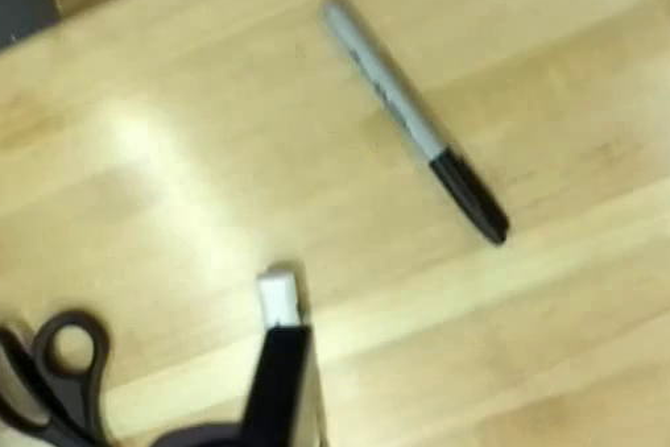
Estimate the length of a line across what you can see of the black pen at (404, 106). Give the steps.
Actual size ≈ 13.4 cm
Opposite edges: (326, 1), (504, 239)
Size in the image = sqrt((504 - 326)^2 + (239 - 1)^2) = 297 px
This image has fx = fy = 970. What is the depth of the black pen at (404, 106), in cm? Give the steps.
Distance = focal length * actual size / size in the image = 970 * 13.4 / 297 = 43.8 cm
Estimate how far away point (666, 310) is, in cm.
44.5
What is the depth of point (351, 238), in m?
0.462
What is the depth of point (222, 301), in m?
0.480
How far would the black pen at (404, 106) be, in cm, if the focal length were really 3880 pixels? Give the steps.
Distance = focal length * actual size / size in the image = 3880 * 13.4 / 297 = 175.1 cm
